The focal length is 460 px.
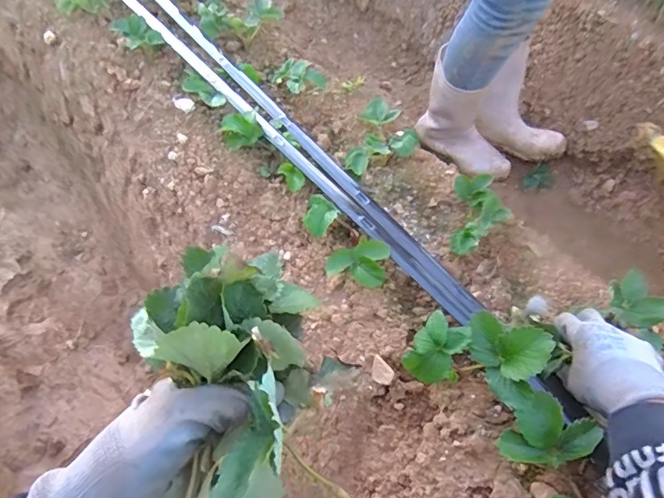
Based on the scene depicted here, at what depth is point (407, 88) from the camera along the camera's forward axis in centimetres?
123.2

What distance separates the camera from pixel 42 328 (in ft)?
2.923

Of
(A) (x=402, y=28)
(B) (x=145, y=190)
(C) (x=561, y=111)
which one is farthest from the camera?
(A) (x=402, y=28)

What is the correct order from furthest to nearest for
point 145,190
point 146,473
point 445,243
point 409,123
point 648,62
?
point 409,123 > point 648,62 > point 145,190 > point 445,243 > point 146,473

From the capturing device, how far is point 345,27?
4.477 ft

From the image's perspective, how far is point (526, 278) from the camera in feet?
1.821

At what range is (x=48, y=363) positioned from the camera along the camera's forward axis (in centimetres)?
85.4

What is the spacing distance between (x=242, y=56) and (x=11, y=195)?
628 millimetres

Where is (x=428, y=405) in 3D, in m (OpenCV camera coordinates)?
(0.107, 0.171, 0.494)

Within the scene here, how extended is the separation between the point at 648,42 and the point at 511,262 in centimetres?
65.1

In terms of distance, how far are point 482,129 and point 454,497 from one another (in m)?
0.806

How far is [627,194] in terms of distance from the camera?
92.8cm

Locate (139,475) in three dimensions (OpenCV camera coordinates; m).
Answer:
(-0.103, 0.123, 0.260)

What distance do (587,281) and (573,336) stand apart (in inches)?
5.71

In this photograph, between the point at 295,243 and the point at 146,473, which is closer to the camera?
the point at 146,473

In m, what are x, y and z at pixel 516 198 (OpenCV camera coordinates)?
(0.417, -0.114, 0.996)

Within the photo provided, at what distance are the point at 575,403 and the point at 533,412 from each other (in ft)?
0.226

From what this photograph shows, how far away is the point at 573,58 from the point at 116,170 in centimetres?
95.0

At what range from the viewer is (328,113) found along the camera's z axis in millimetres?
756

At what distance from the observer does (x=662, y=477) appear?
12.14 inches

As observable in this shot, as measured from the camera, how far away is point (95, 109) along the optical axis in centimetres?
86.2

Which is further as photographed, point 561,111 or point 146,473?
point 561,111

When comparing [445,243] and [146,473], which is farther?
[445,243]
